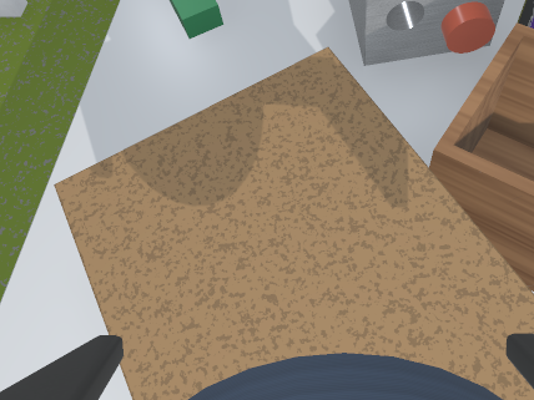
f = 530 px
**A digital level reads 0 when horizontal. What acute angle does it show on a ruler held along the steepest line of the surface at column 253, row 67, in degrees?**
0

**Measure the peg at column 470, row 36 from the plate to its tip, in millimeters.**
12

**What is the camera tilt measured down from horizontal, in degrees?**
62

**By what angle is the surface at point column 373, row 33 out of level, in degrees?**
90

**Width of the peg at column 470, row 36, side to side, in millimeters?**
26

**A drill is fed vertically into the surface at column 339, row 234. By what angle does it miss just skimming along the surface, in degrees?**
90

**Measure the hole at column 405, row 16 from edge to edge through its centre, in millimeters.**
21

